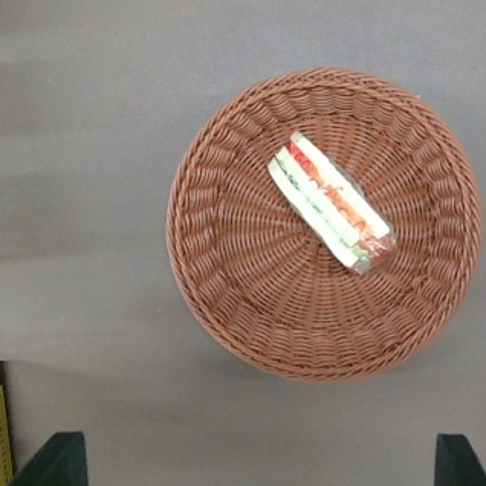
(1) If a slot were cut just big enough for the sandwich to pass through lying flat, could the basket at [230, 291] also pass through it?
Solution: No.
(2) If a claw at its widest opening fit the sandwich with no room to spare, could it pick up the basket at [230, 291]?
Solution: No.
